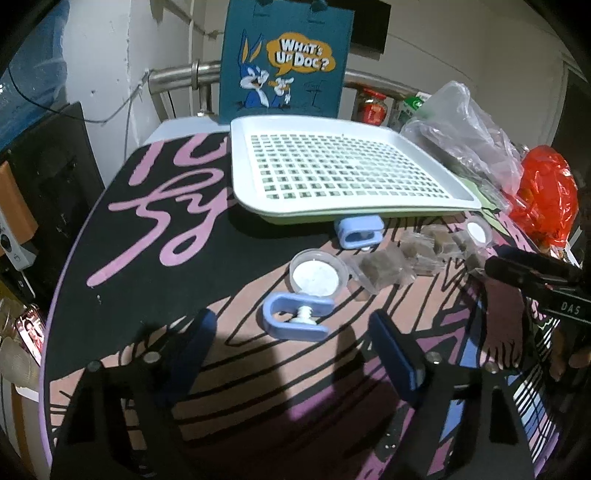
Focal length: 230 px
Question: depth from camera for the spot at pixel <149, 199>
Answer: ~8.1 in

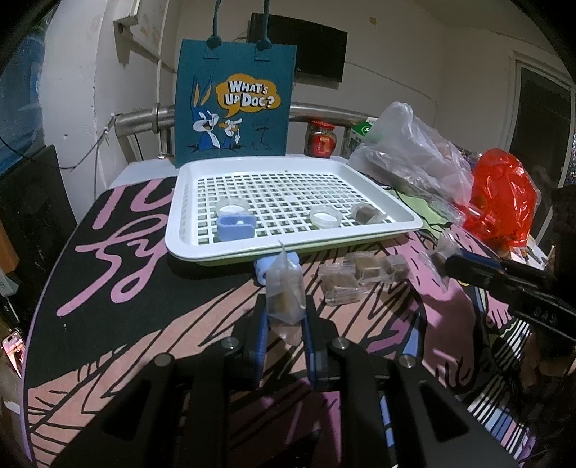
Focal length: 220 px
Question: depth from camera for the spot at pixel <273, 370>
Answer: ~5.3 in

